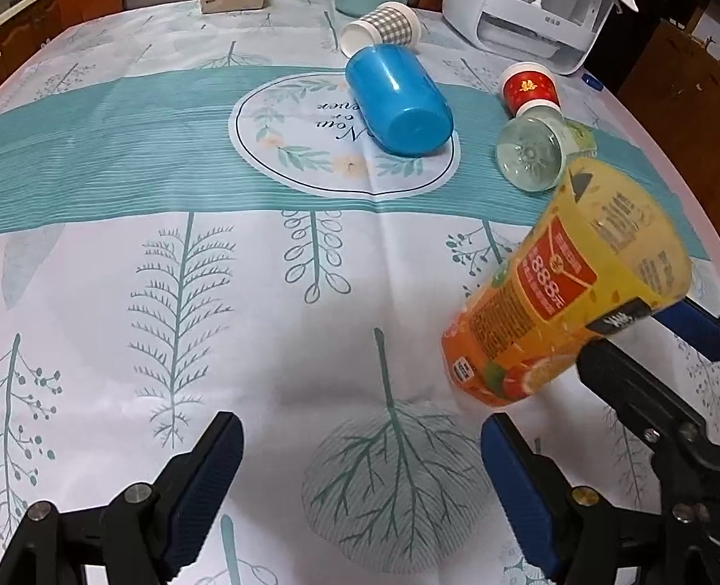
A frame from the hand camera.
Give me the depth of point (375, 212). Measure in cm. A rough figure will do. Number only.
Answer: 25
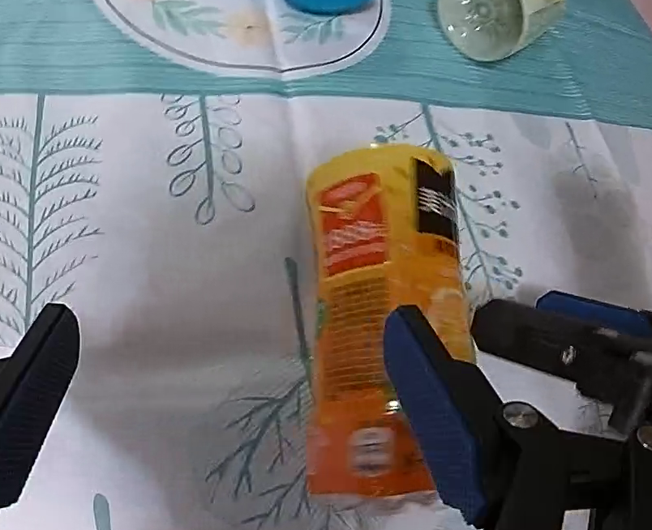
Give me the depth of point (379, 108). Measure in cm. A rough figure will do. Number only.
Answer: 26
